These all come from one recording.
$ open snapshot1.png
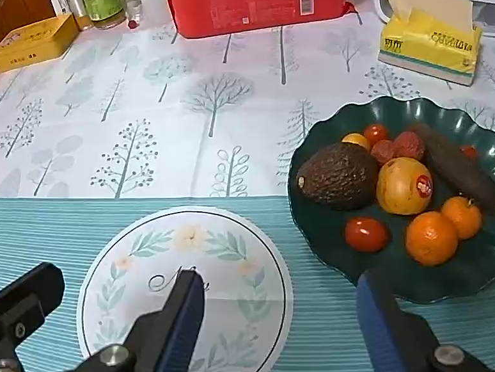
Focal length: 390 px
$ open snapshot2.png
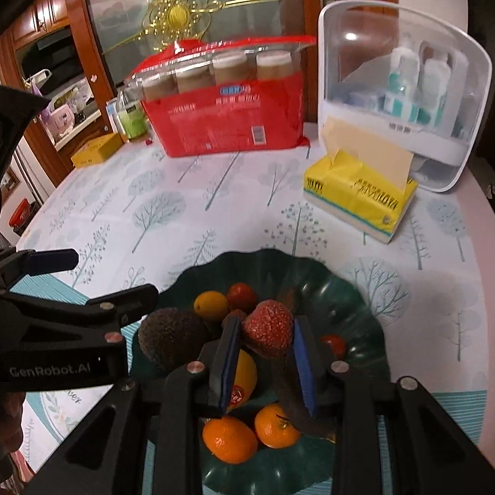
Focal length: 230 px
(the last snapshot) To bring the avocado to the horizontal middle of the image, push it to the right.
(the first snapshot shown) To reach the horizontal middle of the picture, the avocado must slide left.
